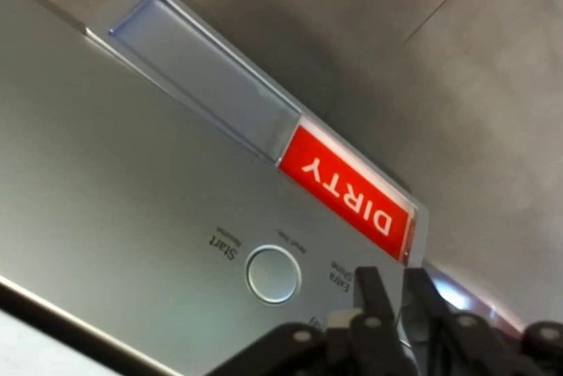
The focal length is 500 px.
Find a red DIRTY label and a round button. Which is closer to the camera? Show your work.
Red DIRTY label: pixel (346, 188), depth ≈ 24.0 cm
Round button: pixel (273, 274), depth ≈ 18.7 cm
Depths: 18.7 < 24.0
Closer to the camera: round button
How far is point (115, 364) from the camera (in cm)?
15.4
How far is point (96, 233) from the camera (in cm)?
16.1
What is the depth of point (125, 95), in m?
0.18
